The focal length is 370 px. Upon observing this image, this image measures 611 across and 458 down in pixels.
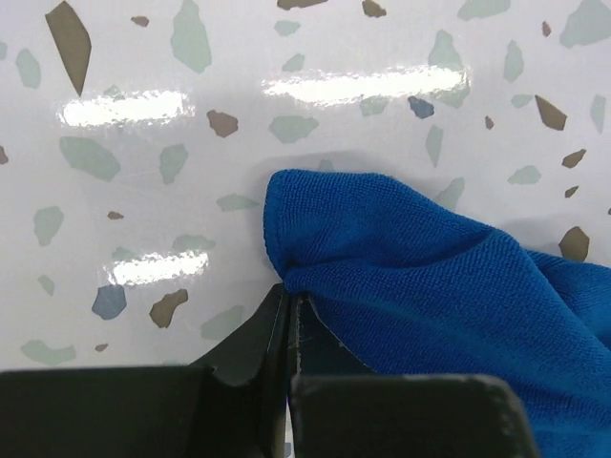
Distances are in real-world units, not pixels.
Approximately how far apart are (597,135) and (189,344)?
18.8 cm

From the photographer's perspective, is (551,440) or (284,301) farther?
(551,440)

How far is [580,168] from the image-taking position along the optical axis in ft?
0.504

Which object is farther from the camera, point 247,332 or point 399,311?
point 399,311

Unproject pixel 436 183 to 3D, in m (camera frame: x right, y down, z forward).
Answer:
(0.050, -0.019, 0.148)

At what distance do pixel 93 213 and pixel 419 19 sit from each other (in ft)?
0.447

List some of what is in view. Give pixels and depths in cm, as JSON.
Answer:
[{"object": "blue towel", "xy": [430, 277], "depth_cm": 12.4}]

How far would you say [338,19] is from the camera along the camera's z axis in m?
0.127

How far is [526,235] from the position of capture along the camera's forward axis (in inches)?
6.25

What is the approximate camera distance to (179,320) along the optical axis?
14.9 cm

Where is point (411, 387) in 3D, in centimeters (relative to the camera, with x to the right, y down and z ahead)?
(0.9, 1.4, 3.3)

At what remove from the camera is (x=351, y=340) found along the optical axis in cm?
13.8

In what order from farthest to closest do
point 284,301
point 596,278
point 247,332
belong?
point 596,278
point 284,301
point 247,332

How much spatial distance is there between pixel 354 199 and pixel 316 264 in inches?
1.09

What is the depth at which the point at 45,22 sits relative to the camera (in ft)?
0.384

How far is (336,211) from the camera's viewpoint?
13.0 cm

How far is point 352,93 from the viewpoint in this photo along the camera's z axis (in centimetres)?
13.4

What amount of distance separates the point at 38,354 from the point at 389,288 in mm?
139
